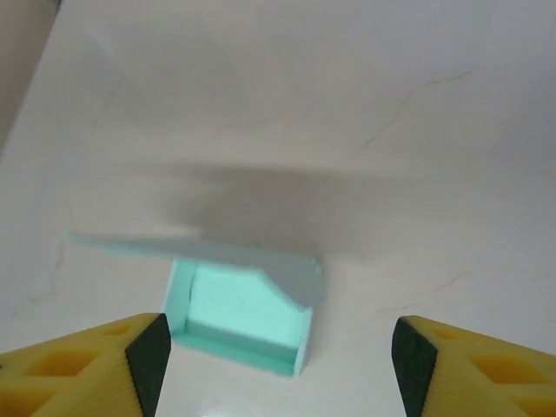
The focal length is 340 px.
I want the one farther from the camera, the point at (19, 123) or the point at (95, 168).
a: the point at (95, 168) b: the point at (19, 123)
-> b
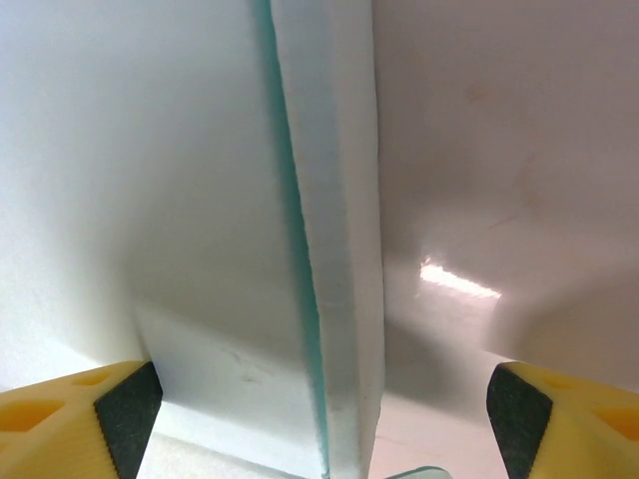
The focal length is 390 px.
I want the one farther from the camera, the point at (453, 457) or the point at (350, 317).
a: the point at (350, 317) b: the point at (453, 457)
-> b
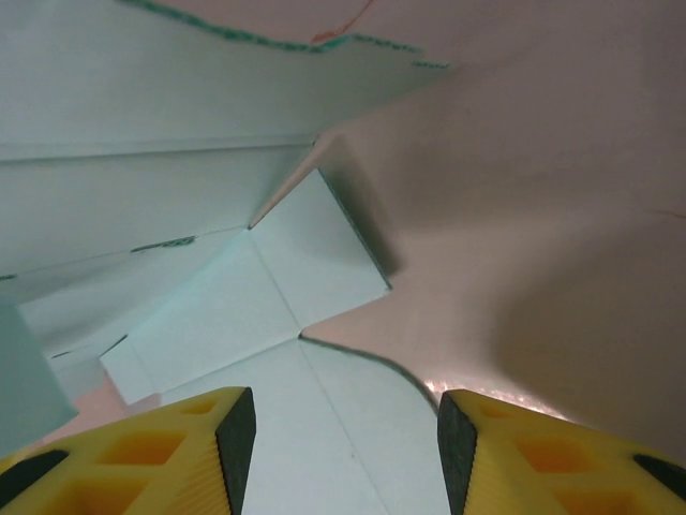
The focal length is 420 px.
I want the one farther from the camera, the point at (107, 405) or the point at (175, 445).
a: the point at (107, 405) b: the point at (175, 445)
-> a
